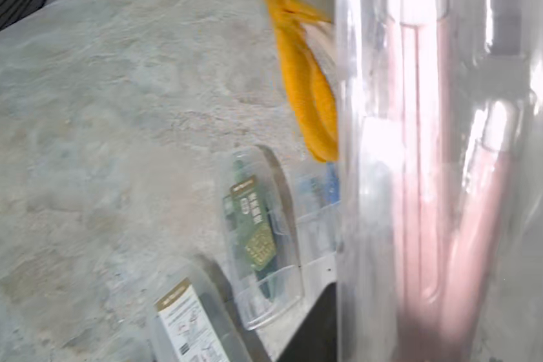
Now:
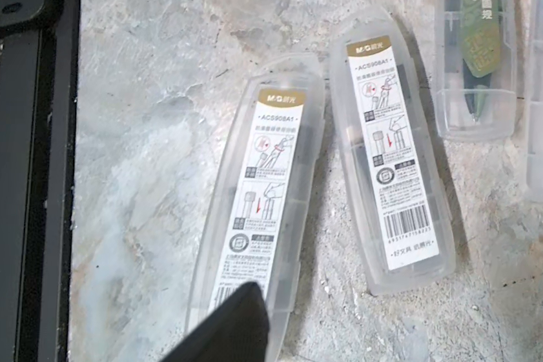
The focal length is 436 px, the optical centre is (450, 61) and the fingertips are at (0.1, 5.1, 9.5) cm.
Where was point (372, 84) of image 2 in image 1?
[181, 323]
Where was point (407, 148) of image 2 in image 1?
[219, 355]
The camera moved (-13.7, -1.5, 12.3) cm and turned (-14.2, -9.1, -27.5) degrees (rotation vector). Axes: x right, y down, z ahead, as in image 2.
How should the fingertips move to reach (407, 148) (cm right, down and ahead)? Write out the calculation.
Same point in image 1: (219, 355)
Lens distortion: small
Corrected for the turn = (219, 355) rotated by (14.2, 9.1, 27.5) degrees = (249, 108)
Shift in x = 249 - 407 = -158 px
Pixels from centre = 249 - 450 = -201 px
Depth = (focal length * move right - pixels from centre * move ahead) / shift = (436 * (-13.7) - (-201) * 12.3) / (-158) = (-5973.2 - (-2472.3)) / (-158) = -3500.9 / (-158) = 22.2 cm
Right of the camera ~ -2.2 cm
Down from the camera ~ 4.1 cm
From the fingertips = (right, down, depth) - fingertips = (-2.2, 4.1, 22.2) - (0.1, 5.1, 9.5) = (-2.3, -1.0, 12.7) cm
Between the fingers? no
